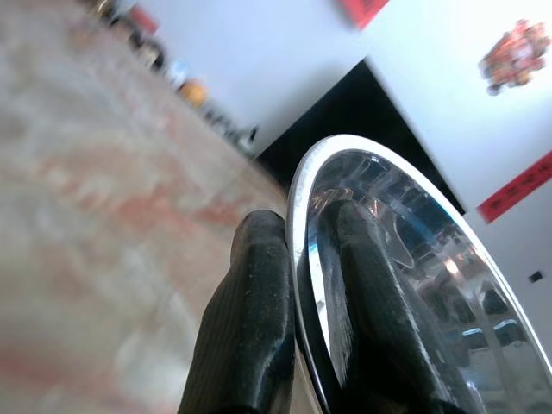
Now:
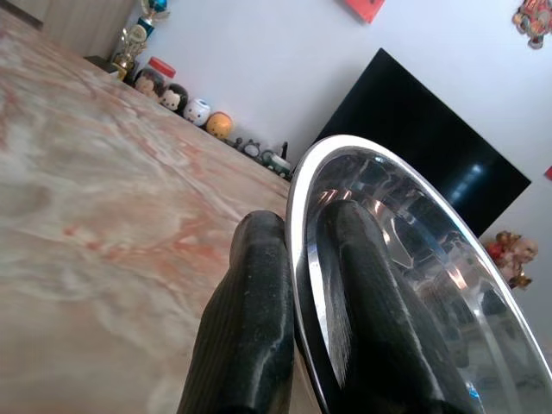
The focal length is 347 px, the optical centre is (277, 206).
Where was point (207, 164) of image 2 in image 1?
[182, 131]
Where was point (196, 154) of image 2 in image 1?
[172, 119]
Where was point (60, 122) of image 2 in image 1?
[37, 50]
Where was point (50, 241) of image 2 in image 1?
[22, 175]
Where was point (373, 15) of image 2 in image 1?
[366, 24]
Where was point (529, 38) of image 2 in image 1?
[488, 84]
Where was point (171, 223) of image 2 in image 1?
[145, 184]
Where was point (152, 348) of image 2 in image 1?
[121, 304]
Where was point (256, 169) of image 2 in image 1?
[228, 147]
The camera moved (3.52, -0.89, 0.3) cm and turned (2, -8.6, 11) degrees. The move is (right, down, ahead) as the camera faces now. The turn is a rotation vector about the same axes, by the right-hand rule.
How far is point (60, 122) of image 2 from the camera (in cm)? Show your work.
Match in image 1: (37, 50)
Lens distortion: small
With the camera's turn undone = (37, 50) rotated by (-2, 8.6, -11) degrees = (88, 116)
Parallax in x = 88 − 60 = 28 px
Pixels from centre = 88 − 277 = -189 px
Depth = (focal length × move right − pixels from centre × move ahead) / parallax = (347 × 3.52 − (-189) × 0.3) / 28 = (1221.44 − (-56.7)) / 28 = 1278.14 / 28 = 45.6 cm
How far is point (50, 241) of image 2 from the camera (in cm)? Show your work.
Match in image 1: (22, 175)
Lens distortion: small
With the camera's turn undone = (22, 175) rotated by (-2, 8.6, -11) degrees = (95, 229)
Parallax in x = 95 − 50 = 45 px
Pixels from centre = 95 − 277 = -182 px
Depth = (focal length × move right − pixels from centre × move ahead) / parallax = (347 × 3.52 − (-182) × 0.3) / 45 = (1221.44 − (-54.6)) / 45 = 1276.04 / 45 = 28.4 cm
